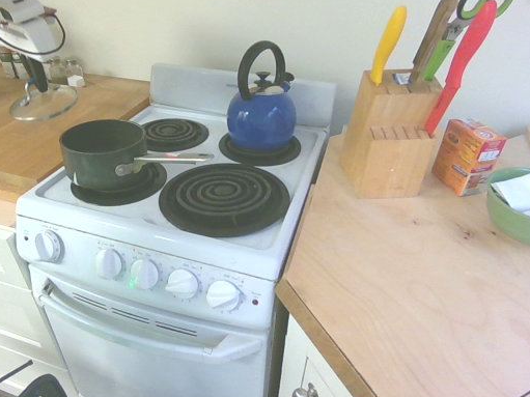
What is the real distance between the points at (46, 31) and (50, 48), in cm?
3.1
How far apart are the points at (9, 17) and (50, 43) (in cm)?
7.8
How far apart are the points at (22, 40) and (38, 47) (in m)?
0.06
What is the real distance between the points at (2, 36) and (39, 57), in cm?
14.1
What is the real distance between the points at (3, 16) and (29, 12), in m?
0.05
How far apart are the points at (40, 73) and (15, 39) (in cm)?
8.4
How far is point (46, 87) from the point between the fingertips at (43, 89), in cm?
1.2
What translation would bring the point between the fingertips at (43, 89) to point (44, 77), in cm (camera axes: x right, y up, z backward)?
1.3, 2.2, 2.4
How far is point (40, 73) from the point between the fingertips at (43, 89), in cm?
4.6
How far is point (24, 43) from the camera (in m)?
0.80
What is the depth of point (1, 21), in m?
0.79
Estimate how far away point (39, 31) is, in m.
0.77
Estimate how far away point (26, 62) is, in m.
0.86
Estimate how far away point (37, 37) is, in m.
0.77
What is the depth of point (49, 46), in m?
0.79
